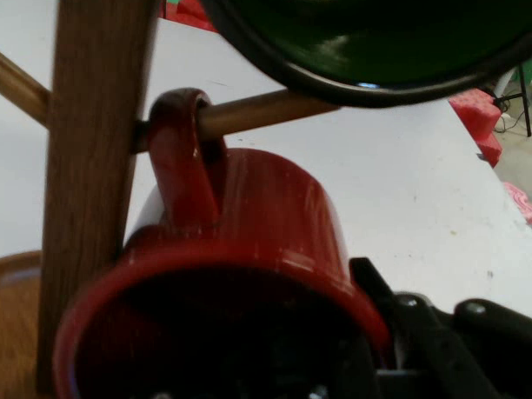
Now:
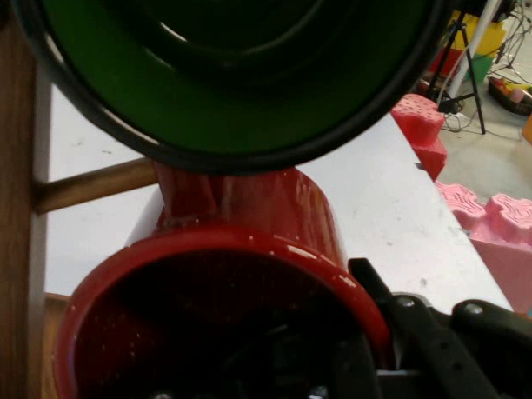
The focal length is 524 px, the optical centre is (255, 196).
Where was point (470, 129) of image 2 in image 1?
[515, 130]
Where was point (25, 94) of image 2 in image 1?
[143, 12]
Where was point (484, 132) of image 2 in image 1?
[530, 134]
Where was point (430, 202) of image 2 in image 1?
[494, 193]
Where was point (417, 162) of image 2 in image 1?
[479, 152]
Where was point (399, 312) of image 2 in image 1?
on the gripper
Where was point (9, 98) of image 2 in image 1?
[125, 16]
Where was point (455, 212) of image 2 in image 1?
hidden
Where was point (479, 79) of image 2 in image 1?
[528, 80]
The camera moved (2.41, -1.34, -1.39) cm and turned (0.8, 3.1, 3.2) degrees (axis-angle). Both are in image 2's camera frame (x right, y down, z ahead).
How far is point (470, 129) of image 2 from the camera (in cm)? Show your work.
Match in image 1: (515, 130)
Lens distortion: small
Without the rotation = (515, 130) rotated by (-0.8, -3.1, -3.2) degrees = (476, 126)
Disparity in x = 476 - 470 = 6 px, too small to triangulate
Depth: about 244.1 cm
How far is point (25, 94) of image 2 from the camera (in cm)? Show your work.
Match in image 1: (143, 12)
Lens distortion: small
Without the rotation = (143, 12) rotated by (-0.8, -3.1, -3.2) degrees = (104, 25)
Disparity in x = 104 - 25 = 79 px
Pixels from centre = 104 - 255 = -151 px
Depth = (focal length * move right - pixels from centre * move ahead) / disparity = (524 * 2.41 - (-151) * (-1.39)) / 79 = (1262.84 - 209.89) / 79 = 1052.95 / 79 = 13.3 cm
